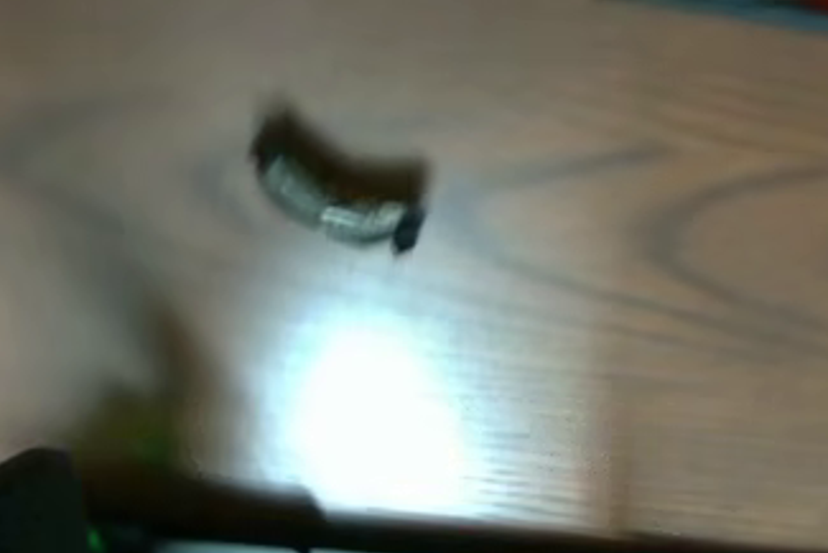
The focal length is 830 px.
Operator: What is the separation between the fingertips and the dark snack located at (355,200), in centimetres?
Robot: about 28.5 cm
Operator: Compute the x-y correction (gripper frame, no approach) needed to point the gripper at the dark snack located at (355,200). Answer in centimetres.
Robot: left by 4.5 cm / down by 9.1 cm
